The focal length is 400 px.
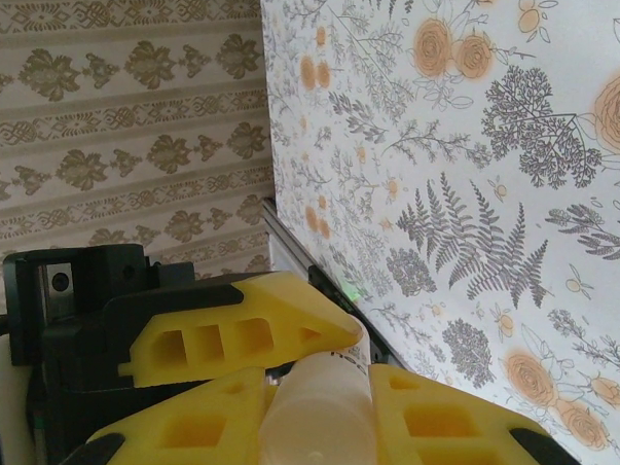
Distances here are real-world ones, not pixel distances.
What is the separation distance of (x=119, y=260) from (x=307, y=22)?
0.40 metres

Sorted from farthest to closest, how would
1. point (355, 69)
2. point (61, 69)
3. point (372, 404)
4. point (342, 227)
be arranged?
point (61, 69) > point (342, 227) > point (355, 69) > point (372, 404)

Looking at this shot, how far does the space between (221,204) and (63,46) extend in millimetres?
341

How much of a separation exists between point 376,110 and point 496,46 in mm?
140

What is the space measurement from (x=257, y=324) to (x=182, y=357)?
0.02 metres

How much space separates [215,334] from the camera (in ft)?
0.38

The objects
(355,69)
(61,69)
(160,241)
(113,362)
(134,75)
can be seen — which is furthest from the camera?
(160,241)

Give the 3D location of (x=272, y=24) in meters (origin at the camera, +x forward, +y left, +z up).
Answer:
(0.536, 0.050, 0.280)

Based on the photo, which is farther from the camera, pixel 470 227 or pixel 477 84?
pixel 470 227

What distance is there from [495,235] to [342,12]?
0.26 metres

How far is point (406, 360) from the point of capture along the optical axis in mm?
448

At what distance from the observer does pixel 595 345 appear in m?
0.24

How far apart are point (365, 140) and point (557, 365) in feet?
0.84

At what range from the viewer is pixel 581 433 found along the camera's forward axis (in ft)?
0.86

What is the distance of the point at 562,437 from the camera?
27.7cm

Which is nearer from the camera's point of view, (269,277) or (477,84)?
(269,277)

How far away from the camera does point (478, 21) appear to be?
25.3 cm

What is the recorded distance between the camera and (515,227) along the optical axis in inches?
10.56

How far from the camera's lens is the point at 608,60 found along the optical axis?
19.3 centimetres

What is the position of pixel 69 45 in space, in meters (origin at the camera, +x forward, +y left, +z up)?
(0.543, 0.329, 0.255)

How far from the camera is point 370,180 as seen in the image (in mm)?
417

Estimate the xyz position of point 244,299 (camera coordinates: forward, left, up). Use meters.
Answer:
(0.112, 0.018, -0.019)

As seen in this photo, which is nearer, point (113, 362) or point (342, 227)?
point (113, 362)
